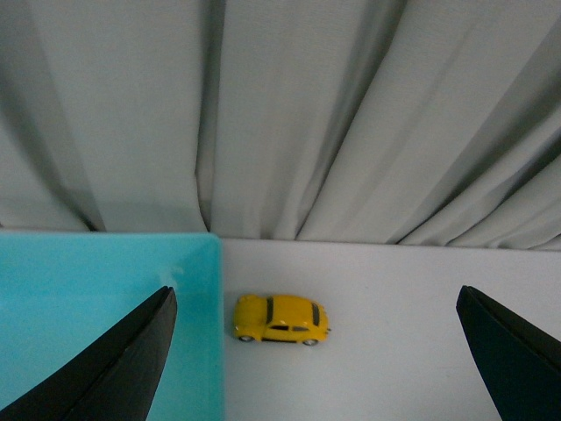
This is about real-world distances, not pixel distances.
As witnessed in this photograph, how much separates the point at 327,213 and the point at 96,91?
0.267 m

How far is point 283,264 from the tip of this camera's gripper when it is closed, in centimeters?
34.9

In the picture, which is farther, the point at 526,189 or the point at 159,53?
the point at 526,189

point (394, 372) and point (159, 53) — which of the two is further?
point (394, 372)

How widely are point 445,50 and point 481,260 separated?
36.9cm

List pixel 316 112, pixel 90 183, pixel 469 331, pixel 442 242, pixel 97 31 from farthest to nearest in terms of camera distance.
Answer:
pixel 442 242, pixel 90 183, pixel 316 112, pixel 97 31, pixel 469 331

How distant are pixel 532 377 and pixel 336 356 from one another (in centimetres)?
33.2

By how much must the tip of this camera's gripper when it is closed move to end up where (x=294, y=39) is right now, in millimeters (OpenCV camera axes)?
(1, -140, 135)

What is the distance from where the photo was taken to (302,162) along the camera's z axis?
33.9 cm

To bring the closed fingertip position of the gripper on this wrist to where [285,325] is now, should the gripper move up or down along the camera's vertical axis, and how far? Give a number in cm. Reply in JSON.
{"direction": "down", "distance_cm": 9.1}

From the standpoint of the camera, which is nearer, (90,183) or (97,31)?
(97,31)

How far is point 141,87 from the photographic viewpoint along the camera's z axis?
255mm

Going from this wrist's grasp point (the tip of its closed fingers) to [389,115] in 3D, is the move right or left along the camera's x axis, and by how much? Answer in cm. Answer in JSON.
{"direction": "right", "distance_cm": 8.1}

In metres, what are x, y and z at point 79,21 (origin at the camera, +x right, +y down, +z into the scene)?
(-0.125, -0.121, 0.216)

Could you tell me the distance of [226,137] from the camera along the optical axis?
11.89 inches

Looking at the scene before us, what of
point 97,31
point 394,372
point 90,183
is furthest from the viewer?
point 394,372

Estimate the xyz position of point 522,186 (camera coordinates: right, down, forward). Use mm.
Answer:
(289, -35, 412)

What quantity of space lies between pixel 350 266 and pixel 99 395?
1.379 feet

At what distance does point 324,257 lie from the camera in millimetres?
466

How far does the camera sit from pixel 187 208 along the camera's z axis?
382 millimetres

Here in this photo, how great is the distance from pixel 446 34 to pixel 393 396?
0.341 meters

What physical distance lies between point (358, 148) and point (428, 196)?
0.144 m

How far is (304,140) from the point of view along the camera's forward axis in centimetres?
31.8

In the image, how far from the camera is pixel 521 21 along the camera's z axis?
0.758 ft

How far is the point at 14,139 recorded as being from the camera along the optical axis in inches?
11.52

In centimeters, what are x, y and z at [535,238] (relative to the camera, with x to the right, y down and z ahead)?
(37.2, 3.3, 50.6)

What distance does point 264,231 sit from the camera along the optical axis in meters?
0.456
